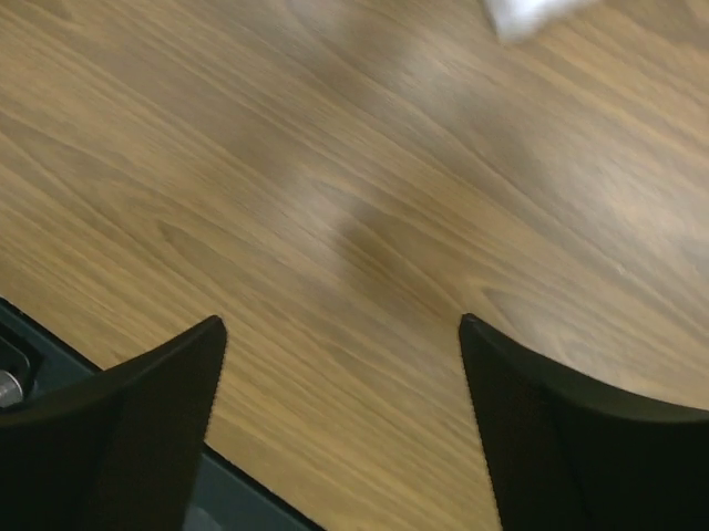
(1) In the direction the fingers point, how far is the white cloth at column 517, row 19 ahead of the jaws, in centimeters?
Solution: Approximately 11.0 centimeters.
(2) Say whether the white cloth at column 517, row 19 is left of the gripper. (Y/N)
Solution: N
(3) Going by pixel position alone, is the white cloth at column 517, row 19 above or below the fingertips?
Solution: Above.
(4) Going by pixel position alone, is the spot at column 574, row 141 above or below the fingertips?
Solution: Above.
